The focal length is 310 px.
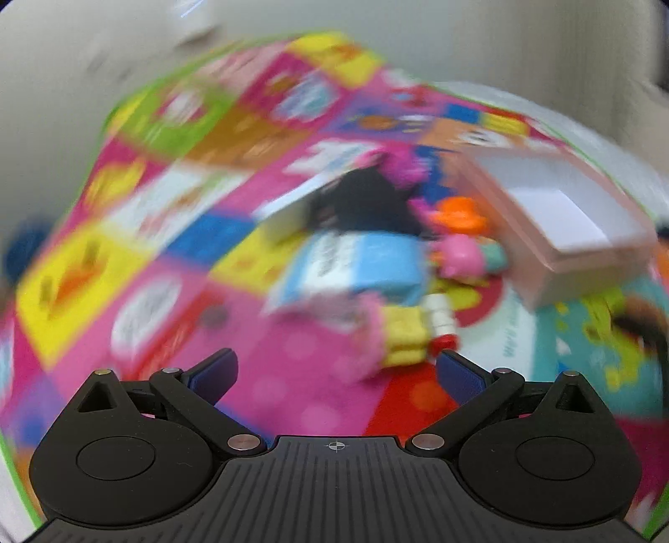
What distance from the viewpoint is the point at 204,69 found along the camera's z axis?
1.763 feet

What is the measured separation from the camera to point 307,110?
605mm

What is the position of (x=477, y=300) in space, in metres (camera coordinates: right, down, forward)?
(0.122, 0.023, 0.247)

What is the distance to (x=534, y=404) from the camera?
7.8 centimetres

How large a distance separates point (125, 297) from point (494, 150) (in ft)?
1.51

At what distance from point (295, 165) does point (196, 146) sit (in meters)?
0.25

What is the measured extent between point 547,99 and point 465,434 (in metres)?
1.90

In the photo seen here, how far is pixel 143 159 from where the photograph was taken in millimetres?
516

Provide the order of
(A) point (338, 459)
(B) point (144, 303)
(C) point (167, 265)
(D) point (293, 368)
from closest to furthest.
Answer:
(A) point (338, 459) < (D) point (293, 368) < (B) point (144, 303) < (C) point (167, 265)

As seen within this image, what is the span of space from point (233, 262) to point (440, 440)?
280mm

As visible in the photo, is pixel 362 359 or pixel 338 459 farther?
pixel 362 359

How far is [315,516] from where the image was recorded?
0.04 meters

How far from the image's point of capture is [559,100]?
3.958 ft

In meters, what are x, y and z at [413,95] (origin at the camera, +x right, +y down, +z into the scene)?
(0.187, -0.435, 0.649)

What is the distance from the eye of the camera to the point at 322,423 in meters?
0.19

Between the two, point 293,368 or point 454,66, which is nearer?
point 293,368

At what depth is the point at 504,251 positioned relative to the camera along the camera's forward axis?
0.24 m

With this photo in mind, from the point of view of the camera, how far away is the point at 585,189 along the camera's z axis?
30.3 cm

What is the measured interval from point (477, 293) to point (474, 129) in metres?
0.46

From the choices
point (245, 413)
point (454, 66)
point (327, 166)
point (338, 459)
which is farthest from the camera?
point (454, 66)

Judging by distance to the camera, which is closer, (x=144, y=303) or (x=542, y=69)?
(x=144, y=303)

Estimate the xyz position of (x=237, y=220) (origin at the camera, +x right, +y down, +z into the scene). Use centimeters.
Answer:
(-12.2, -6.5, 36.4)

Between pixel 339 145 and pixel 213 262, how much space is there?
32.5cm
